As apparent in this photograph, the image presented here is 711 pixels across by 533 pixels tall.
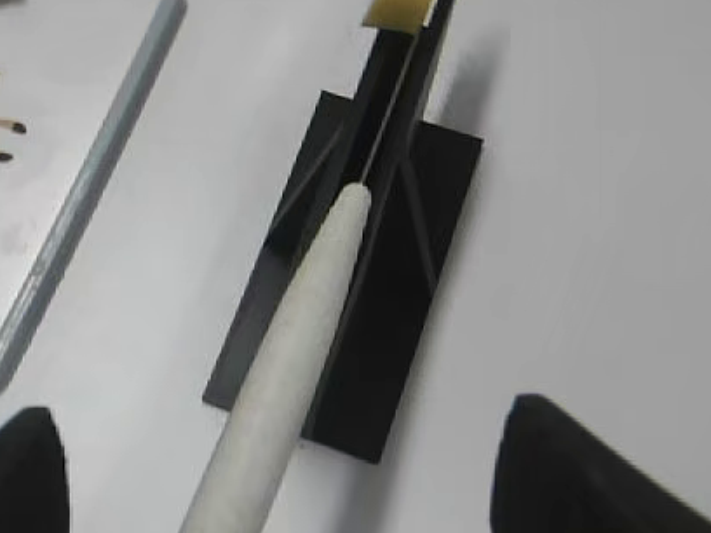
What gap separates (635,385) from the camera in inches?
14.78

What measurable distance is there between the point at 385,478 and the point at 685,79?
0.238m

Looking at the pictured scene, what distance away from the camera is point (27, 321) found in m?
0.361

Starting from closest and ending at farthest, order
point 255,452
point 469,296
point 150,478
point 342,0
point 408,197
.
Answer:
point 255,452 < point 408,197 < point 150,478 < point 469,296 < point 342,0

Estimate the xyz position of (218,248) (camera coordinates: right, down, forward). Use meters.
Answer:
(-0.062, -0.008, 0.383)

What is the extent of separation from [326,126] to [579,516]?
323 millimetres

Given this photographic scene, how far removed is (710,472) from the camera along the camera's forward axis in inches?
14.40

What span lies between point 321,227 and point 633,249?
7.99 inches

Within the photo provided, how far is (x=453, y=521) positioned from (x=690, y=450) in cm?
10.4

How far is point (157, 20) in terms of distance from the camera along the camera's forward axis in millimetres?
411

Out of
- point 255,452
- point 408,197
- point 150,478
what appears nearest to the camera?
point 255,452

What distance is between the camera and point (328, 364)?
29.7cm

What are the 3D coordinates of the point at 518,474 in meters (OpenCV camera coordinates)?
(0.021, 0.027, 0.112)

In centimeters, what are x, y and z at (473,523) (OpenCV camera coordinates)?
(4.8, 10.5, 35.3)

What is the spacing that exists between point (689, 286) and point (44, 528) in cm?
34.2

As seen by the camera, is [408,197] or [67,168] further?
[67,168]

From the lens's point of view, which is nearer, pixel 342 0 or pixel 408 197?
pixel 408 197

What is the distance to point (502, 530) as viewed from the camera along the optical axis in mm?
119

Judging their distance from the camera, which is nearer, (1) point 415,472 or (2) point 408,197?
(2) point 408,197

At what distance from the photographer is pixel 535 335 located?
0.380 meters

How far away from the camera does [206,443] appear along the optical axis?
35.5 centimetres

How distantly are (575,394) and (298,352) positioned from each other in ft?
0.620

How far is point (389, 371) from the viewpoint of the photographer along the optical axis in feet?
1.200
